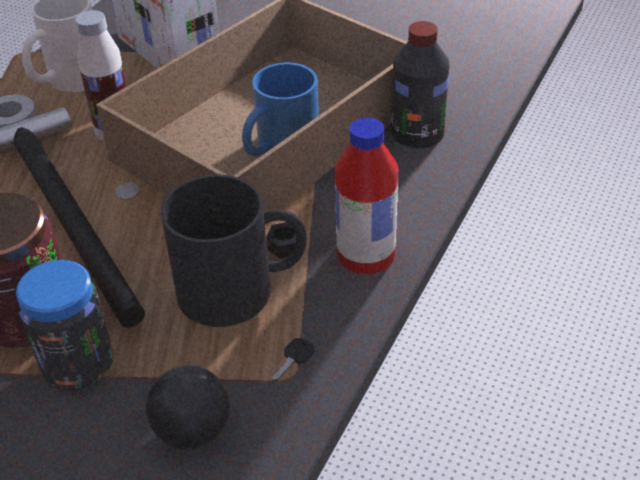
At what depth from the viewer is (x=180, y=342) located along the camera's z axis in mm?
851

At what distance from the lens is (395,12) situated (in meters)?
1.267

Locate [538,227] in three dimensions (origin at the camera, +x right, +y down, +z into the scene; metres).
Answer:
(0.524, -0.030, 2.275)

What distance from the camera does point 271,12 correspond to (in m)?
1.139

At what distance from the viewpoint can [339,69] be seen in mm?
1160

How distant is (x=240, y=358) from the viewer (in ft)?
2.741

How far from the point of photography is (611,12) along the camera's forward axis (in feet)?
9.807

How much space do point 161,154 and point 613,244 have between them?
152.8 cm

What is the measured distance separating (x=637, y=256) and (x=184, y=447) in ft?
5.514

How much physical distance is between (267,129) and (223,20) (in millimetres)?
320

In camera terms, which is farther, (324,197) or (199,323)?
(324,197)

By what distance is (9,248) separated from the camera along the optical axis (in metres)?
0.776

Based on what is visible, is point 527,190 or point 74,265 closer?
point 74,265

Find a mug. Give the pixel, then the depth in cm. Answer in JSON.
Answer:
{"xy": [56, 43], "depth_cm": 109.9}

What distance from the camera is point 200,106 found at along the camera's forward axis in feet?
3.645

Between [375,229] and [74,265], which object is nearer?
[74,265]

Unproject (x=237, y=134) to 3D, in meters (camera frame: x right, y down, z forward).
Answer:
(-0.093, -0.119, 1.069)

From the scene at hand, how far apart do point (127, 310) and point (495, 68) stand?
56.8cm
